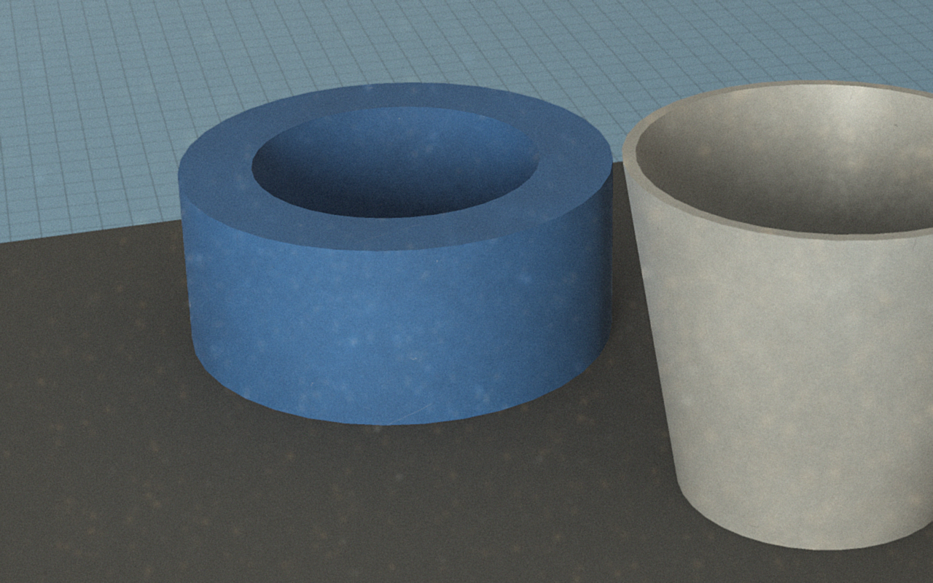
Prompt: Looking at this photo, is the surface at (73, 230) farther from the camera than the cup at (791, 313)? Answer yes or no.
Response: Yes.

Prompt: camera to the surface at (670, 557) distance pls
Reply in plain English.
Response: Seen from the camera, the surface at (670, 557) lies at a depth of 483 mm.

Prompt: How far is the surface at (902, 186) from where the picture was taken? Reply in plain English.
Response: The z-distance from the camera to the surface at (902, 186) is 514 mm.

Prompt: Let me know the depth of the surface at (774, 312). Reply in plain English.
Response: The surface at (774, 312) sits 450 mm from the camera.

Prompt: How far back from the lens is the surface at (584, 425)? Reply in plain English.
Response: The z-distance from the camera to the surface at (584, 425) is 537 mm.

